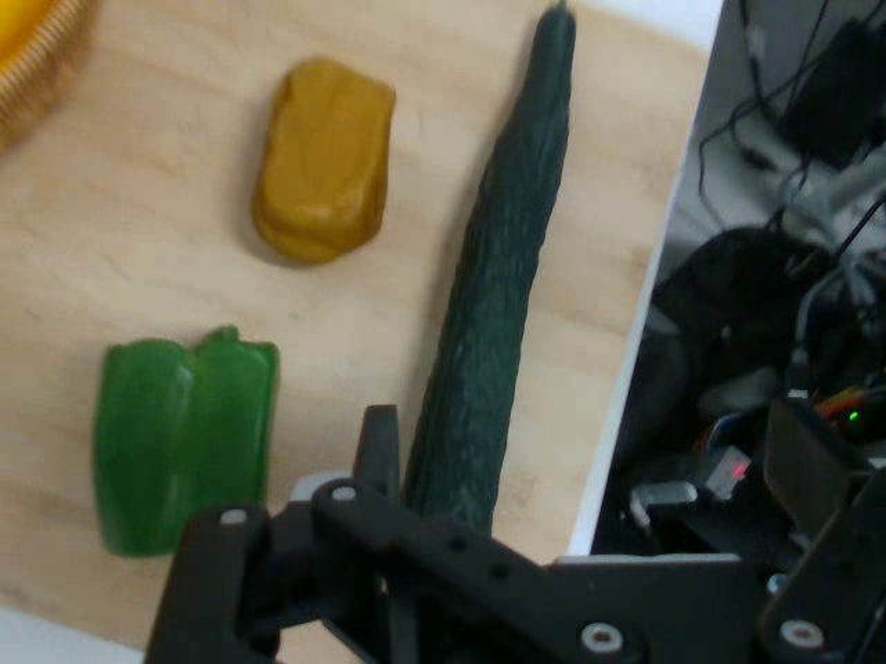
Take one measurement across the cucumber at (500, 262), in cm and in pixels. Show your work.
Actual span ≈ 3.2 cm
Edges: (462, 255), (535, 269)
Span in the image = √((535 - 462)² + (269 - 255)²) = 74 px
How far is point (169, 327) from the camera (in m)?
0.35
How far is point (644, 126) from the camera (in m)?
0.41
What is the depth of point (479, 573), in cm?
11.0
